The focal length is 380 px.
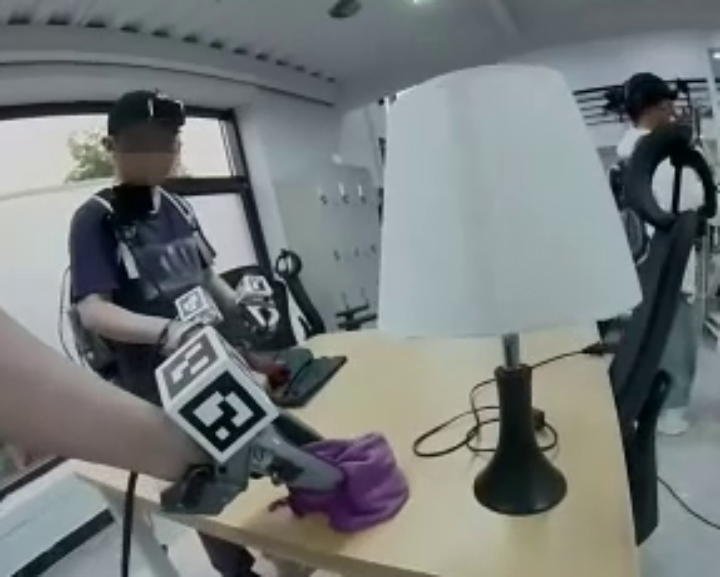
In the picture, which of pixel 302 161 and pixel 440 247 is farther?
pixel 302 161

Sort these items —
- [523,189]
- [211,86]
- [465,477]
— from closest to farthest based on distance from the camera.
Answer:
1. [523,189]
2. [465,477]
3. [211,86]

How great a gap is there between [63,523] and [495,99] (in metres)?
2.729

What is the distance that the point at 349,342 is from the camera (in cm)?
118.3

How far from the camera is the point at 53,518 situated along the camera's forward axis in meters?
1.617

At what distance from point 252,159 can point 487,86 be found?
341.9cm

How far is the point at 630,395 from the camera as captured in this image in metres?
0.467

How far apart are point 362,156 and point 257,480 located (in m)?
4.376

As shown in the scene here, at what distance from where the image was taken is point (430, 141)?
0.247 metres

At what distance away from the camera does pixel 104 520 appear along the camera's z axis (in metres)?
1.790

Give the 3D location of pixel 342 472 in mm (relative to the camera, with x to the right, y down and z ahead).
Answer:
(-19, 180, 344)

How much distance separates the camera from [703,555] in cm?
71.8

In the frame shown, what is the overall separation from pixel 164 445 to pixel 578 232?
0.351m

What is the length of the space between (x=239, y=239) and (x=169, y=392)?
314.2cm

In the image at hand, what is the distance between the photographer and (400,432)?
51.6 centimetres

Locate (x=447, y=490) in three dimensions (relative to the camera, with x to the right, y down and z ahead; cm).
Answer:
(9.5, 21.1, 35.6)

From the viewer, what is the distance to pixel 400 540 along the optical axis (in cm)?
29.3

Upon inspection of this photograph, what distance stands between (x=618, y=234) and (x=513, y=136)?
95mm

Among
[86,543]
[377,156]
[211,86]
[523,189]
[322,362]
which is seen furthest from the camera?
[377,156]

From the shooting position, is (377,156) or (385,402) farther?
(377,156)

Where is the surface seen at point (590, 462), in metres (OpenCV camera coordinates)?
(0.255, 0.176, 0.339)

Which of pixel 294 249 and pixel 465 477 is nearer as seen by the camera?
pixel 465 477

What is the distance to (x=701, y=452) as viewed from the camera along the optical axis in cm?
119.6
